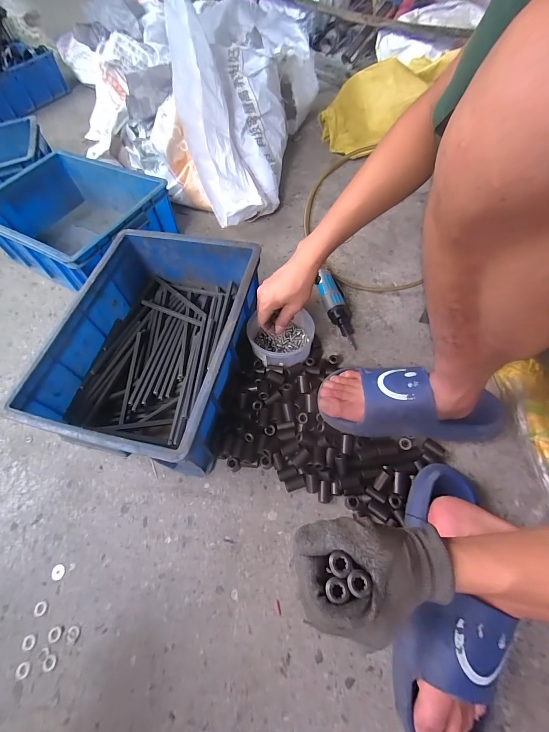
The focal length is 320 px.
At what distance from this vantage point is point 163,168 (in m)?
0.803

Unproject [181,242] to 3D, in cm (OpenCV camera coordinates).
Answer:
(-18.5, -24.6, 59.9)

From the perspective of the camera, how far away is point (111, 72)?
0.803m

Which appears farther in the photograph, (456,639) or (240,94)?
(240,94)

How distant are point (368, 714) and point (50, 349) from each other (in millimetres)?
642

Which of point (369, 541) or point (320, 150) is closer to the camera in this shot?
point (369, 541)

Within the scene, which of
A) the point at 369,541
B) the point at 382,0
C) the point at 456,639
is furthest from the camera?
the point at 382,0

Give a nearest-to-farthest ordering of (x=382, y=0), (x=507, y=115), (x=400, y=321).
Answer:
1. (x=507, y=115)
2. (x=400, y=321)
3. (x=382, y=0)

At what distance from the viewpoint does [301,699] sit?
412 mm

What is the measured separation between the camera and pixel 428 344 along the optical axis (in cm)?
62.7

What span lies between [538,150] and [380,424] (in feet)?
1.312

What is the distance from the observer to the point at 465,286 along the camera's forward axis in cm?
25.0

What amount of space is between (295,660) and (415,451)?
322 mm

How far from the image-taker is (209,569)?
47.4 cm

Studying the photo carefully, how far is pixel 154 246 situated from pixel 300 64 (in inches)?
32.06

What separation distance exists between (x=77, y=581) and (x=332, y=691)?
0.371m

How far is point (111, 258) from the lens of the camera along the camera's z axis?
1.902 feet

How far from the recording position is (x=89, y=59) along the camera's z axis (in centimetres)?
128.7

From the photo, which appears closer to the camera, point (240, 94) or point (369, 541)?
point (369, 541)

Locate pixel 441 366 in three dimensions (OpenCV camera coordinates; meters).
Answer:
(0.206, -0.003, 0.404)

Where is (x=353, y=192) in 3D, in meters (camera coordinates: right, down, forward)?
(0.108, -0.242, 0.425)

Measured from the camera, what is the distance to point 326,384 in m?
0.523

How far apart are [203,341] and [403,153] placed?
42.7cm
